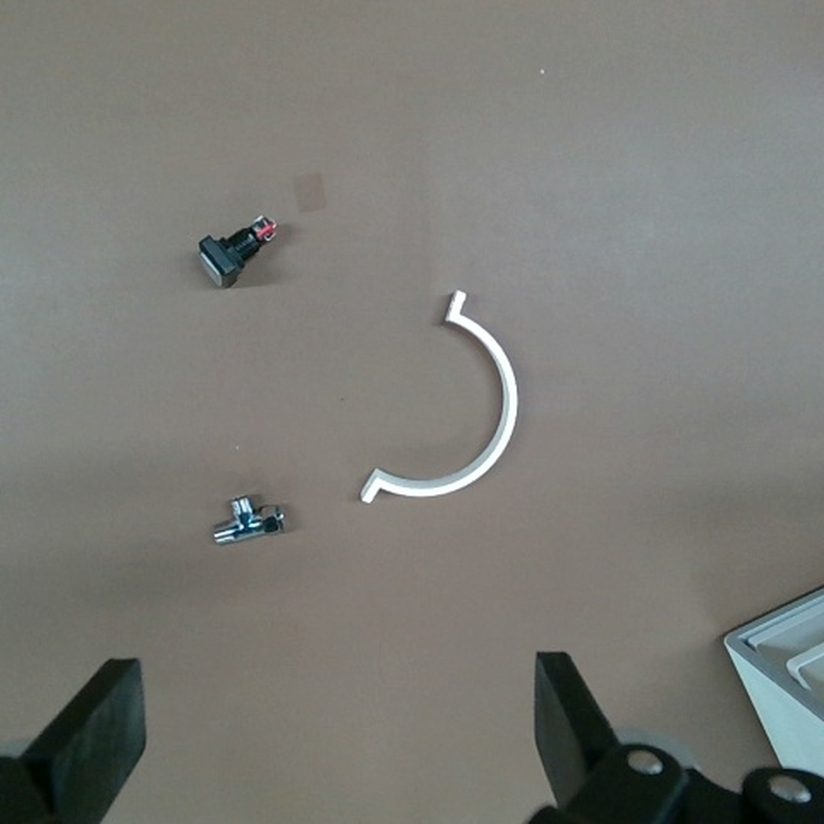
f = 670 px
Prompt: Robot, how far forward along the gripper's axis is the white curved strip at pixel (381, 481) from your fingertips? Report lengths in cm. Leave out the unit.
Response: 40.5

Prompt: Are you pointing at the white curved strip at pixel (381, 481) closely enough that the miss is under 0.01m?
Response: nope

